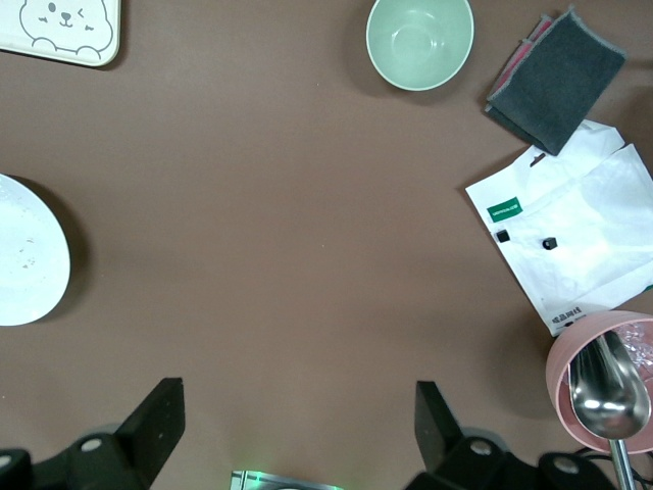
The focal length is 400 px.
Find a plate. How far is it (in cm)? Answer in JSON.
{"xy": [35, 255], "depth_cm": 56.8}
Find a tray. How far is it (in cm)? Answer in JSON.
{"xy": [71, 31], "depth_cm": 49.4}
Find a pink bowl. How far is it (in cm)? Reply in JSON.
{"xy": [595, 324], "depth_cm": 51.3}
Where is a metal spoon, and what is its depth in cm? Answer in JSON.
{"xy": [610, 402], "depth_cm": 53.2}
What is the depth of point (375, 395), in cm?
61.9
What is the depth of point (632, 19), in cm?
47.9
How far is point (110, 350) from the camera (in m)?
0.61
